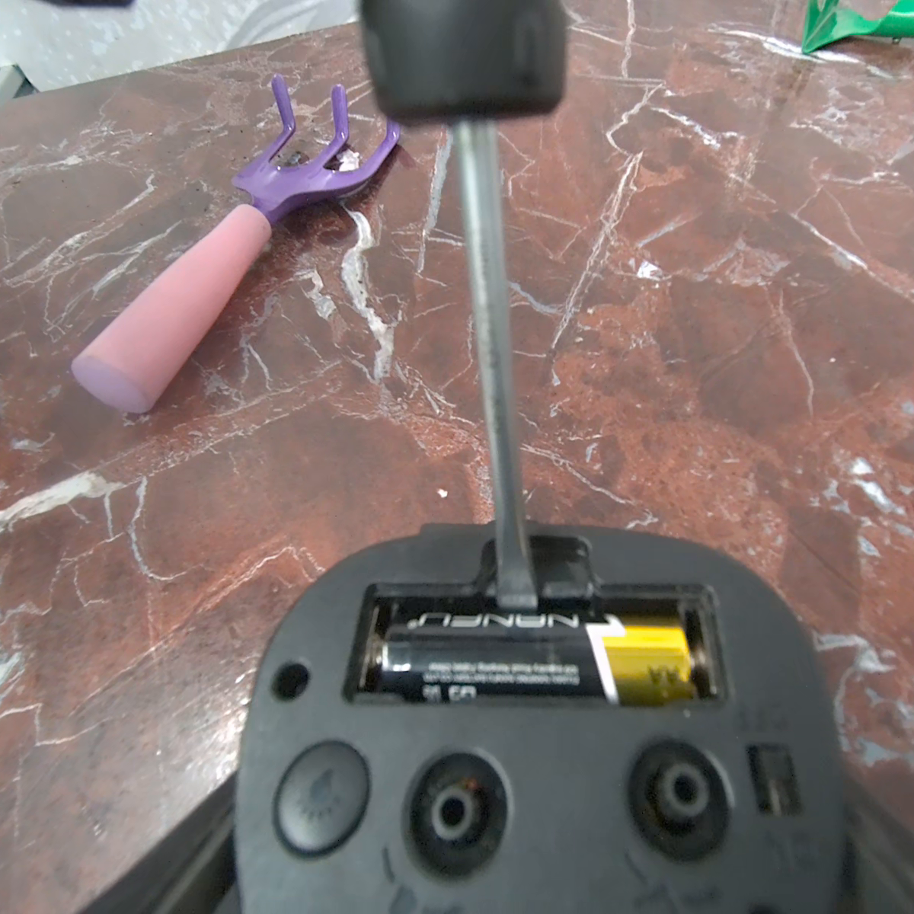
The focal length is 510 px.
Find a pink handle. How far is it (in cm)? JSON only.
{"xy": [126, 366], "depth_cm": 17.9}
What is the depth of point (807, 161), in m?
0.25
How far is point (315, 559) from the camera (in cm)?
15.3
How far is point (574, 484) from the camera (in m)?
0.16
